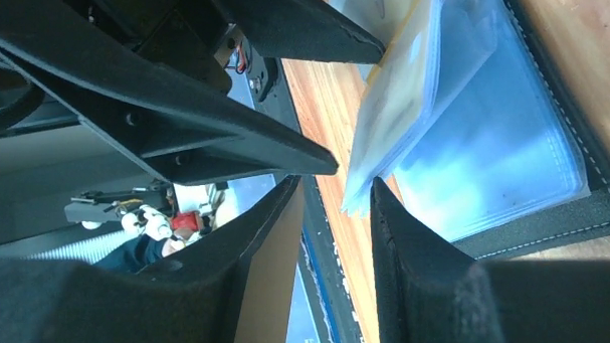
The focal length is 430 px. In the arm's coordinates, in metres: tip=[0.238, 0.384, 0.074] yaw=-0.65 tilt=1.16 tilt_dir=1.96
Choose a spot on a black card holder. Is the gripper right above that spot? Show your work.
Black card holder: pixel (601, 214)
Going straight down, the gripper lands at: (438, 157)
Error right in the picture ≈ 0.063 m
Error up in the picture ≈ 0.009 m, after correcting for the viewing angle (in raw pixels, the point is below the landing spot)
Picture right, in the arm's axes = (cos(yaw), sin(yaw)) = (cos(-0.65), sin(-0.65)) = (0.796, -0.605)
Picture up, in the arm's axes = (-sin(yaw), cos(yaw)) = (0.605, 0.796)
Move = error right · picture right + error up · picture up = 0.063 · (0.796, -0.605) + 0.009 · (0.605, 0.796) = (0.056, -0.031) m
Target = tip + move = (0.238, 0.384) + (0.056, -0.031) = (0.294, 0.353) m
Length of the move = √(0.056² + (-0.031)²) = 0.064 m
Lined up (within 0.02 m)? 0.064 ≥ 0.02, so no
